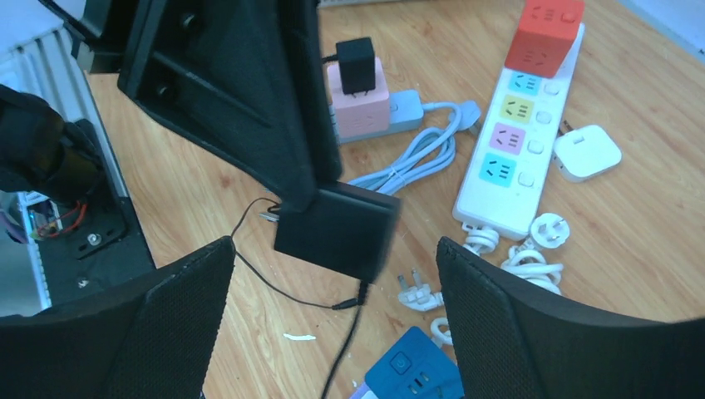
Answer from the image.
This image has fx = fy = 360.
Suppose a haze effect is added that grows stronger toward the top of the picture; which of the black adapter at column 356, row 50 or the white power strip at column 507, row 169 looks hazier?
The black adapter.
Would sliding the black adapter a little rightward in the image bring it nearer to the white power strip?
Yes.
Looking from the bottom of the picture upward, is the white power strip seen earlier than the black adapter?
Yes.
Does nudging the black adapter on its left side, as the camera sees it, move it farther or closer, relative to the white power strip?
Closer.
